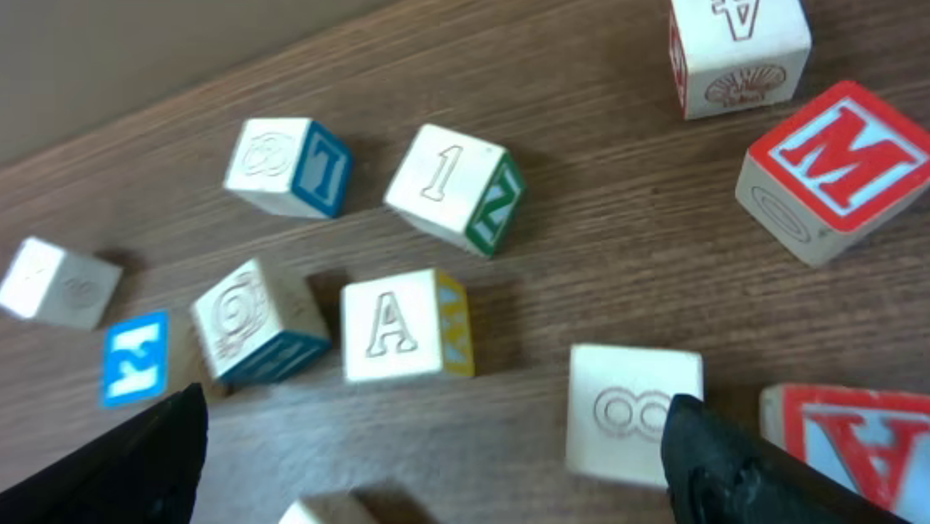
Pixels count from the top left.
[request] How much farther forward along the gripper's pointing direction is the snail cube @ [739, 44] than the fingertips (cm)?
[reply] Close to 8.5cm.
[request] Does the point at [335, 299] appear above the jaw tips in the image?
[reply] Yes.
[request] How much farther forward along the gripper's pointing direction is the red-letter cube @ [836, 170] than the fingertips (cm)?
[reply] Close to 5.1cm.
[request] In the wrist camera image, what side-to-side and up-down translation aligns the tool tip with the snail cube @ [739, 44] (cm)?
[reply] The offset is 8.4cm to the right and 5.3cm up.
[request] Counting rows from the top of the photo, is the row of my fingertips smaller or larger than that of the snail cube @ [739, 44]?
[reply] The row number is larger for the fingertips.
